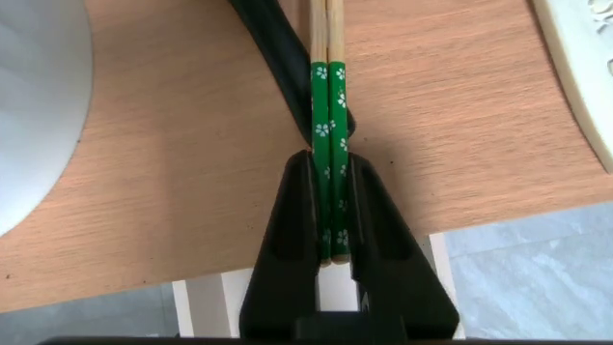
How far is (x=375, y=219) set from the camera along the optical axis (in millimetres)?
104

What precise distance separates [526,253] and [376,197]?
1015 mm

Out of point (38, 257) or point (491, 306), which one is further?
point (491, 306)

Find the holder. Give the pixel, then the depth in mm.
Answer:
(587,58), 151 mm

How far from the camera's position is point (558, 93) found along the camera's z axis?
0.504 ft

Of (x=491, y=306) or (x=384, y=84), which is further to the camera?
(x=491, y=306)

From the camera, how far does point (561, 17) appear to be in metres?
0.152

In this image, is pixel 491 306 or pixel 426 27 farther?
pixel 491 306

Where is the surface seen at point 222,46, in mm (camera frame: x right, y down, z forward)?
(-44, -66, 165)

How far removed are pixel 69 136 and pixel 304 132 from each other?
116 mm

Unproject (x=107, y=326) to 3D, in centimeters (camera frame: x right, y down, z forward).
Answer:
(-57.8, 44.6, 91.3)

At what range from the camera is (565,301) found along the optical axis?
89.0 cm

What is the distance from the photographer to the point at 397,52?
16.2 cm

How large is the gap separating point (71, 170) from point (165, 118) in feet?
0.179

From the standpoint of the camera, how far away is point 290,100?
15.5 cm

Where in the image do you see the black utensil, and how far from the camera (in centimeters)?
(273, 56), 15.4 centimeters

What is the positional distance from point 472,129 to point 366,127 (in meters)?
0.052

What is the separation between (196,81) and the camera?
0.536 feet

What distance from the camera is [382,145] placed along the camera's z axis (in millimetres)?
156
